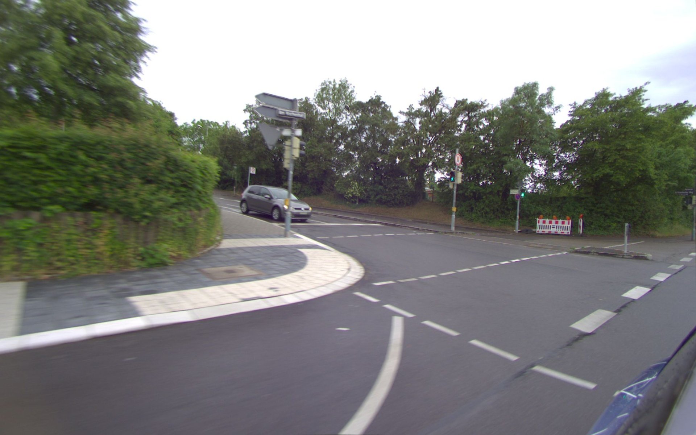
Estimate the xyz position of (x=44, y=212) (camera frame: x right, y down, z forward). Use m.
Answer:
(-4.92, -0.02, 5.92)

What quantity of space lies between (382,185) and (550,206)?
1299cm

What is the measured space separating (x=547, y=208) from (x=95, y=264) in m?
27.8

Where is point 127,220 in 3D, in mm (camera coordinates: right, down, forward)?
(-3989, 129, 6654)

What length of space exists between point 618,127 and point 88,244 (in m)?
32.3

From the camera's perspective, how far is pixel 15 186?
5.74 meters

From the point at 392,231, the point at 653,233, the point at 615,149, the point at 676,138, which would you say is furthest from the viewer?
the point at 676,138

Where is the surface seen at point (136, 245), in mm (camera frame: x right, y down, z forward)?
(-3837, 574, 6679)

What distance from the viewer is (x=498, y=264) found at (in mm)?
9075

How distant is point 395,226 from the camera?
18.4 meters

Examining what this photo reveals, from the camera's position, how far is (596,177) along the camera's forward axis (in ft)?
95.2

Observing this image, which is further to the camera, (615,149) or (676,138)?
(676,138)

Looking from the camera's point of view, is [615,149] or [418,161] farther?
[418,161]

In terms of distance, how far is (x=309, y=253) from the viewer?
876 cm

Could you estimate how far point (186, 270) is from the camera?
254 inches

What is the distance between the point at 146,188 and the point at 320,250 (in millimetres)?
4166

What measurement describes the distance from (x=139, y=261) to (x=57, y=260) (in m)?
1.21

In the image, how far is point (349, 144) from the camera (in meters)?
35.7

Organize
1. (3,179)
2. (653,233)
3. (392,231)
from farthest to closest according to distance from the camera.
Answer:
(653,233) → (392,231) → (3,179)

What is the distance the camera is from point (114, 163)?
6.43 meters

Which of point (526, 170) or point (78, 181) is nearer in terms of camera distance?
point (78, 181)

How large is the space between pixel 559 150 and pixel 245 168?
2797 cm

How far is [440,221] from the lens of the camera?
28.4 m
